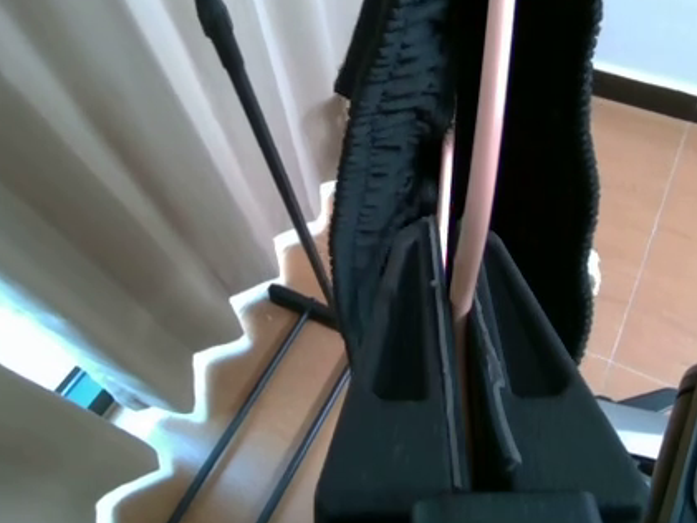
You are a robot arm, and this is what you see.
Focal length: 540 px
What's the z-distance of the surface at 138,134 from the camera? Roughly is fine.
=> 91 cm
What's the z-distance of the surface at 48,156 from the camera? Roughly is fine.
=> 80 cm
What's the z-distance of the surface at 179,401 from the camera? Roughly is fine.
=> 120 cm
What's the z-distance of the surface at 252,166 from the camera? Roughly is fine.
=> 119 cm
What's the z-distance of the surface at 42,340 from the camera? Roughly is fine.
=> 92 cm
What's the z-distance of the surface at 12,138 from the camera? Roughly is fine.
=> 76 cm
